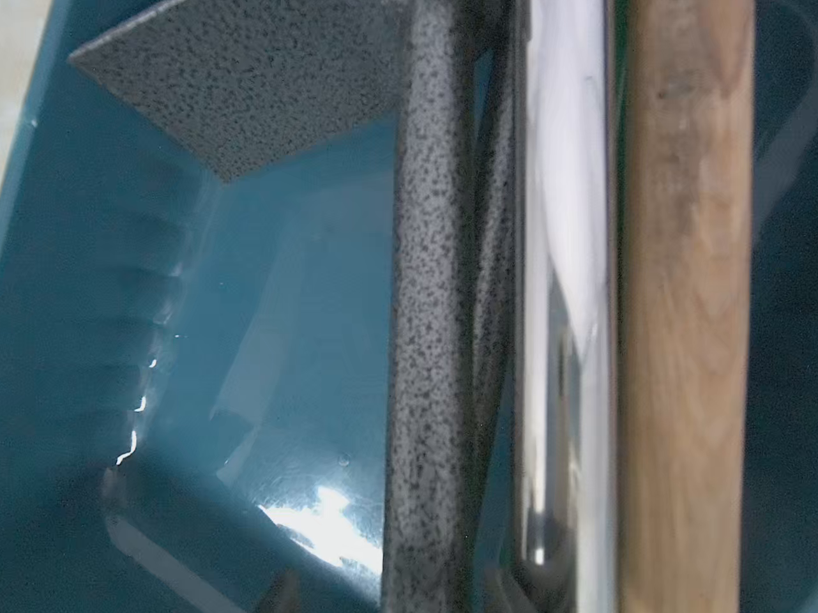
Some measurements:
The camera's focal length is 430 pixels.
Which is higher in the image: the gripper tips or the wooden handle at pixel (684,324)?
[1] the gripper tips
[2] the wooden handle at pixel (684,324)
[2] the wooden handle at pixel (684,324)

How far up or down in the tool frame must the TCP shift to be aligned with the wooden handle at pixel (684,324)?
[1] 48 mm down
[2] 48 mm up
[2] 48 mm up

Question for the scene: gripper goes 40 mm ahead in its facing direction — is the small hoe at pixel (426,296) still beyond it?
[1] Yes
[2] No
[2] No

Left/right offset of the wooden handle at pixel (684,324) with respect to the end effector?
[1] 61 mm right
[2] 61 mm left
[1] 61 mm right

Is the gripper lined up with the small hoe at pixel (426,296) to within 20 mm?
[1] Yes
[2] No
[2] No

